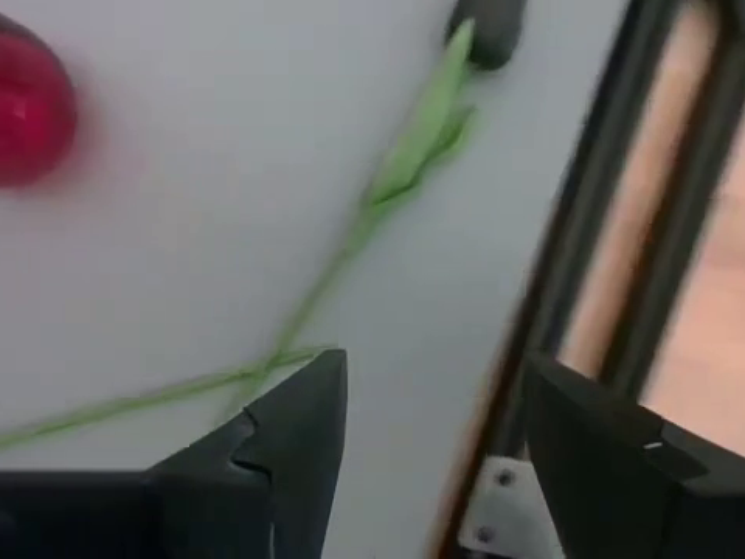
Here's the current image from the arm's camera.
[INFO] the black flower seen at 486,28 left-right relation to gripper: Right
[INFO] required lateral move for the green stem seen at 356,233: Left
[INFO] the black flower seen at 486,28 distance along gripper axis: 154 millimeters
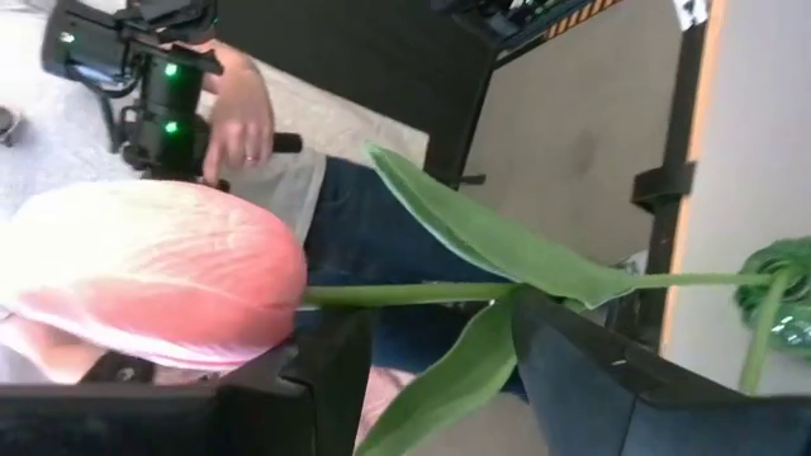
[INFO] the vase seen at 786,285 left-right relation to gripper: Right
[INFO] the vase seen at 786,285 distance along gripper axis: 74 millimeters
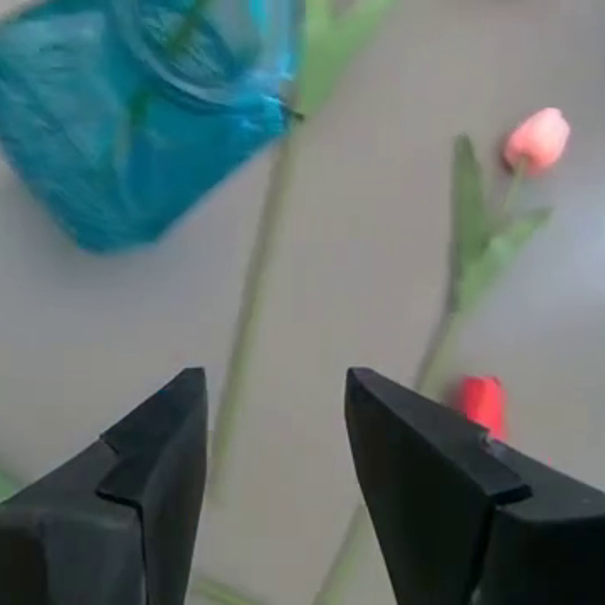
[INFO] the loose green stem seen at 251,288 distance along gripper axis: 151 millimeters
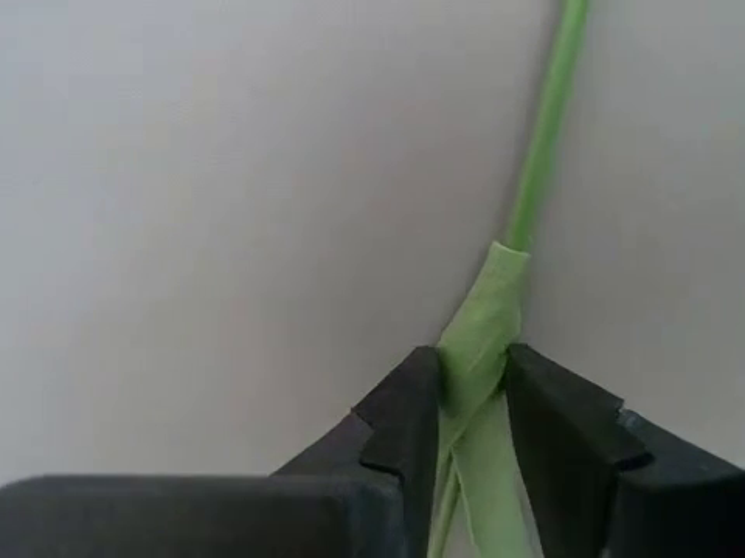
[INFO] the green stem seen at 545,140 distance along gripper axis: 6 millimeters
